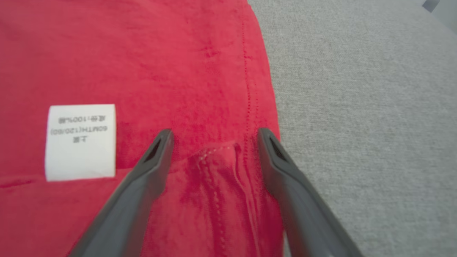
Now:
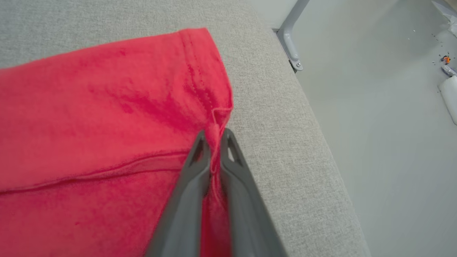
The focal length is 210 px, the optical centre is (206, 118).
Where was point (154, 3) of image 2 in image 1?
out of view
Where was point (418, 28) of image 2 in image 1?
out of view
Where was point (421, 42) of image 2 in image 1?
out of view
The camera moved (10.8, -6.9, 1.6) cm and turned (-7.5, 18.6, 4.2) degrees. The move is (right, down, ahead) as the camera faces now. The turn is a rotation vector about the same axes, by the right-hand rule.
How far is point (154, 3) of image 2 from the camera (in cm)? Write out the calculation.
Match in image 1: out of view, so can't triangulate
Estimated depth ≈ 23.4 cm
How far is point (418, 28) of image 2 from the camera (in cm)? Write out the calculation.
Match in image 1: out of view, so can't triangulate
Estimated depth ≈ 146.7 cm
